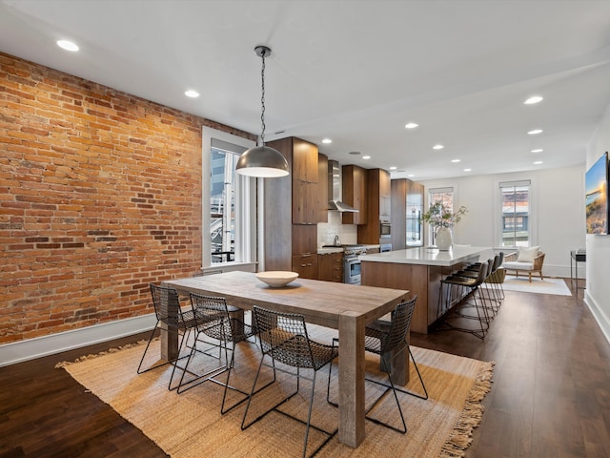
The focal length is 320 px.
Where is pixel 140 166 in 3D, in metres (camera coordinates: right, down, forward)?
(-1.95, -0.74, 3.84)

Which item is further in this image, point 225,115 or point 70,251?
point 225,115

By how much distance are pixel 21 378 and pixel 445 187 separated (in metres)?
9.74

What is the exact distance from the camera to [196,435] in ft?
6.33

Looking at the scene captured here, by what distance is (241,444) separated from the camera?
1854 mm

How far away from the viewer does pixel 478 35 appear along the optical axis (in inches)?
101

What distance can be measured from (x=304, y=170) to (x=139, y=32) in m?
3.20

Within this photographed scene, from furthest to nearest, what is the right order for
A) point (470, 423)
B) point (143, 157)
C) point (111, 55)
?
point (143, 157) > point (111, 55) > point (470, 423)

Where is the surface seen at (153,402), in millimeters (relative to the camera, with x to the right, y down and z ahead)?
(-1073, 1228, 2303)

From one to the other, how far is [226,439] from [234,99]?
11.3 ft

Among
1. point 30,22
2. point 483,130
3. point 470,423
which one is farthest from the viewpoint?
point 483,130

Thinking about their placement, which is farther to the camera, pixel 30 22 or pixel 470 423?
pixel 30 22

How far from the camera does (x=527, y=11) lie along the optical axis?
227cm

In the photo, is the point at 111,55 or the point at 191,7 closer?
the point at 191,7

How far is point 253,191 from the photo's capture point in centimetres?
531

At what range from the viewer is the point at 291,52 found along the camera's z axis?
9.30 feet

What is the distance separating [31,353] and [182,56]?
307 cm

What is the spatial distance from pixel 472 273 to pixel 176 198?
4359mm

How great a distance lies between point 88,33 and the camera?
101 inches

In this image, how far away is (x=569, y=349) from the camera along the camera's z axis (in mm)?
3271

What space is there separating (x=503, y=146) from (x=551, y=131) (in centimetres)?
95

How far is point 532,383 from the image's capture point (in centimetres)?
257

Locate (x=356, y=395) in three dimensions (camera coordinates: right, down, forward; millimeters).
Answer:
(297, 949, 1852)
